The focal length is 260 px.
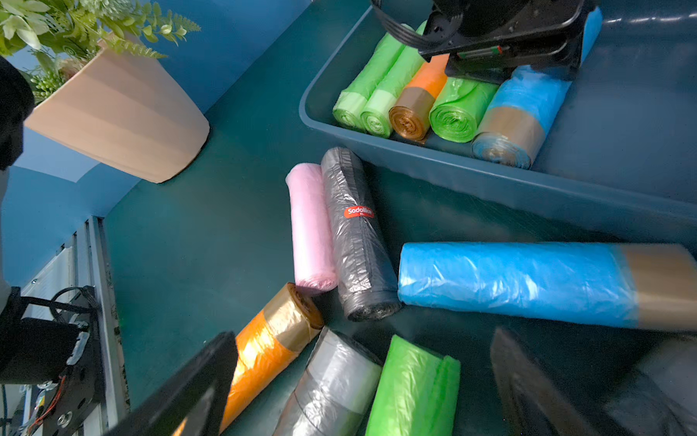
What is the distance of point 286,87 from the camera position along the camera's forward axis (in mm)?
490

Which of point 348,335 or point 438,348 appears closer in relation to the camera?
point 438,348

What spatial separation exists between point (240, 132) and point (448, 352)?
1.508ft

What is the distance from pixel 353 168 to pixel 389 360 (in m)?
0.16

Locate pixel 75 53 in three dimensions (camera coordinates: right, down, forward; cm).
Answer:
(-37.8, -21.1, 35.3)

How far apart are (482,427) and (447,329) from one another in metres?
0.05

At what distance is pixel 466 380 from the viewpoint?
178 mm

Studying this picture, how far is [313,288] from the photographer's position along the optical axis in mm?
241

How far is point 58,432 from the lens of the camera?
298mm

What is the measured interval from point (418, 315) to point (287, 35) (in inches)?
25.90

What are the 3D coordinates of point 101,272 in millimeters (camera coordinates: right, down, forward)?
(-412, 83, 445)

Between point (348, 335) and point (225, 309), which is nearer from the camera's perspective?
point (348, 335)

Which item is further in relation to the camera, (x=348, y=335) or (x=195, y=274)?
(x=195, y=274)

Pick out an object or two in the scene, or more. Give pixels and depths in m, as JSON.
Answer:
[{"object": "dark grey roll", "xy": [357, 230], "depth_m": 0.217}, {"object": "bright green roll", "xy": [459, 108], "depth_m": 0.220}, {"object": "long blue roll", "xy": [516, 283], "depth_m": 0.156}, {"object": "silver-grey roll", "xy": [331, 388], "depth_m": 0.172}, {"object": "loose green roll", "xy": [412, 391], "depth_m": 0.154}, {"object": "pink roll", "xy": [311, 227], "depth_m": 0.250}]

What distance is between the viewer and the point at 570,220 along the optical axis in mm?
176

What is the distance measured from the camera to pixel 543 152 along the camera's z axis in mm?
223

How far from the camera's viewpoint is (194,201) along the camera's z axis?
0.43 metres

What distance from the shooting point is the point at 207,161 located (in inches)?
18.81
